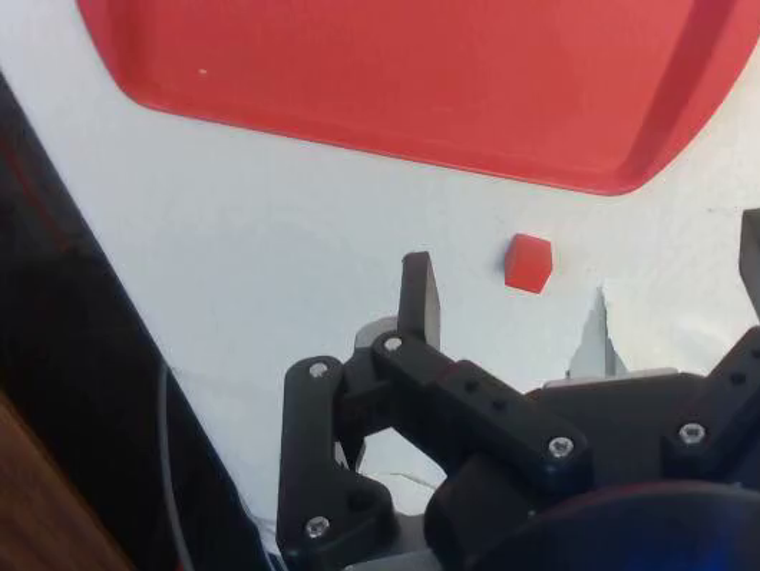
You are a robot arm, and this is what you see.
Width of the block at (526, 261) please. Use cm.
Maybe 3.5 cm.

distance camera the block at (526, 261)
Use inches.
That's 25.3 in.

